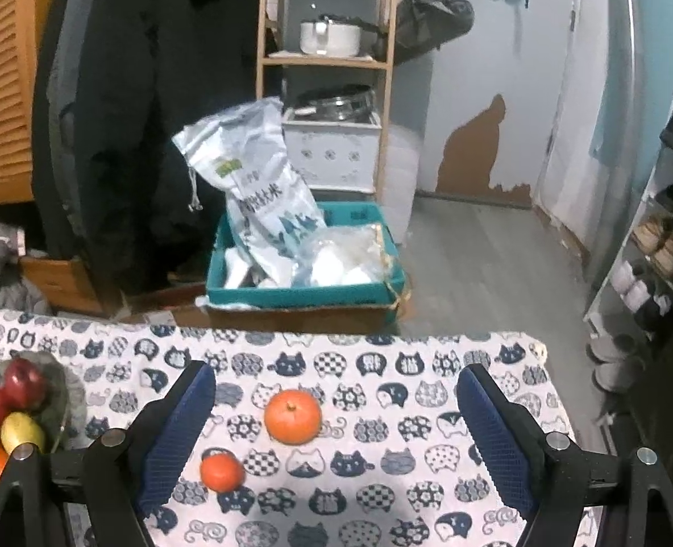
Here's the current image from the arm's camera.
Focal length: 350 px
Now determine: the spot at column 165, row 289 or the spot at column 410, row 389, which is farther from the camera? The spot at column 165, row 289
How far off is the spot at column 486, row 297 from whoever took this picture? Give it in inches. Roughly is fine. Approx. 45 inches
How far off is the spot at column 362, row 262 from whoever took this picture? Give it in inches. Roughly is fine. Approx. 25 inches
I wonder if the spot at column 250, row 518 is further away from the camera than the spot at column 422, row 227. No
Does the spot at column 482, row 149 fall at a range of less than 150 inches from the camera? Yes
